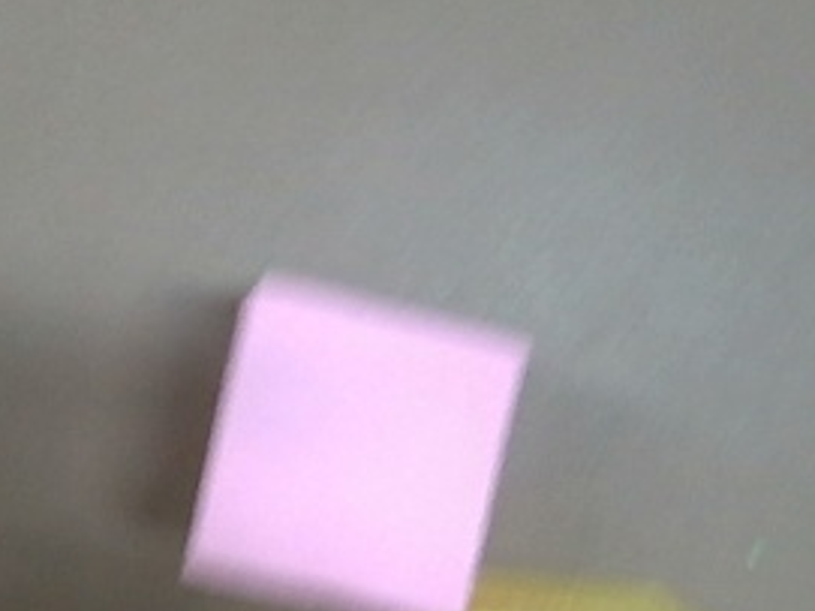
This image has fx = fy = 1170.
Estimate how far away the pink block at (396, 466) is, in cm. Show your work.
Real span ≈ 5.8 cm
Edges: (217, 424), (493, 489)
Span in the image = √((493 − 217)² + (489 − 424)²) = 284 px
Depth = focal length × real span / span in the image = 1170 × 5.8 / 284 = 23.9 cm
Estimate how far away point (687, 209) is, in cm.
29.8
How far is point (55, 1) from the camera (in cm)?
29.8
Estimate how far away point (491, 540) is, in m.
0.30
